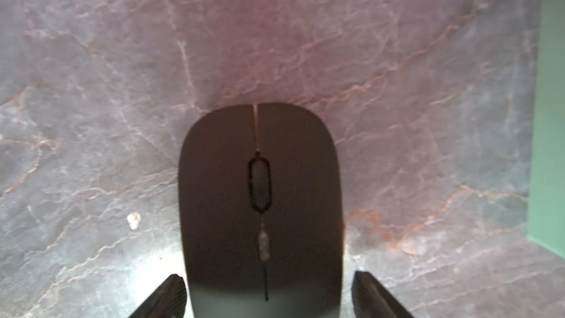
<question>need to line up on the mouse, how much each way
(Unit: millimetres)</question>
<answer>left: 11, up: 42</answer>
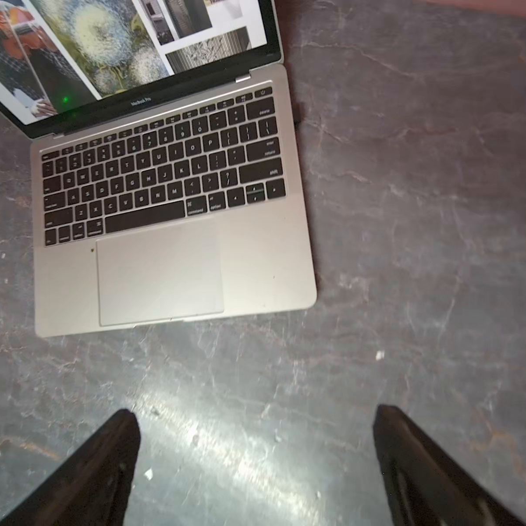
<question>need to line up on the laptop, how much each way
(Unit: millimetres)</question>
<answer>left: 115, up: 95</answer>
